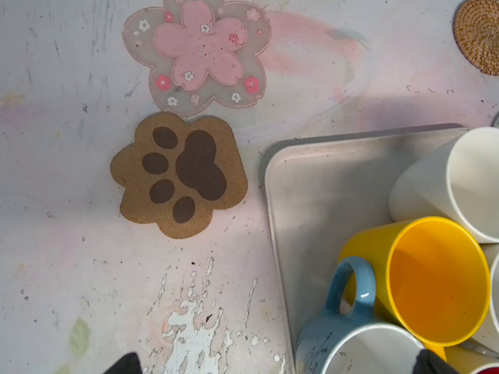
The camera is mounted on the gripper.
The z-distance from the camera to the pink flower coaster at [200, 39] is 29.9 centimetres.
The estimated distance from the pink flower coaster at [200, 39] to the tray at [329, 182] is 20.0 centimetres.
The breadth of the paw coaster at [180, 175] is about 11.2 centimetres.
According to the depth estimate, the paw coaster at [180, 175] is 27.3 centimetres from the camera.
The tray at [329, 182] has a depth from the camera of 29.7 centimetres.
